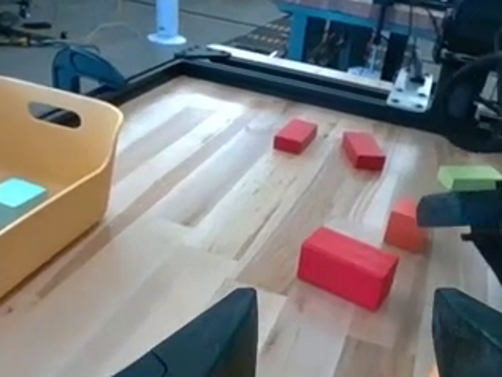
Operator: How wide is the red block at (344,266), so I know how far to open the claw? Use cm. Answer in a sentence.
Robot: Width-wise, the red block at (344,266) comes in at 3.8 cm.
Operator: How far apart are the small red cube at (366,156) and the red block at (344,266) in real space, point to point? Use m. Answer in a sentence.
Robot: A string stretched from the small red cube at (366,156) to the red block at (344,266) would measure 0.212 m.
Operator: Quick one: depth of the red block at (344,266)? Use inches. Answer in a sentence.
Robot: The distance from the camera to the red block at (344,266) is 13.1 in.
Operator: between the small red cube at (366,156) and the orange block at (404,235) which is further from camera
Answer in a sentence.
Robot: In terms of distance to the camera, between the small red cube at (366,156) and the orange block at (404,235) the larger belongs to the small red cube.
